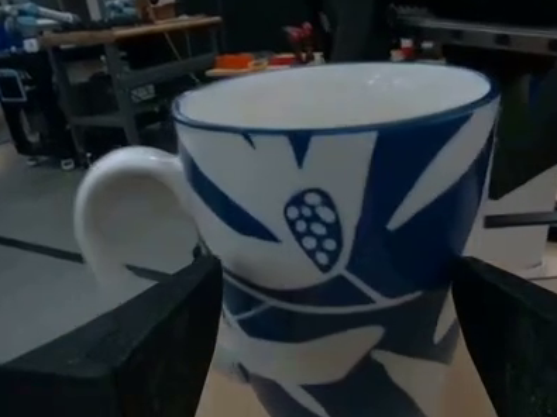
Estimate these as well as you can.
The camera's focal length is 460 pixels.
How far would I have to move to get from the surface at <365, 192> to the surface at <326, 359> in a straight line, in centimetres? 4 centimetres
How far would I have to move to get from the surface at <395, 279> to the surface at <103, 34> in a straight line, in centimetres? 343 centimetres
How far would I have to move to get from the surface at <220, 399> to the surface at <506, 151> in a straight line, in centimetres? 28 centimetres
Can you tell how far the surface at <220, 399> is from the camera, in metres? 0.34 metres
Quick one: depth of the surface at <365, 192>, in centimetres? 8 centimetres
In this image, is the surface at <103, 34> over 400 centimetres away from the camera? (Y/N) N
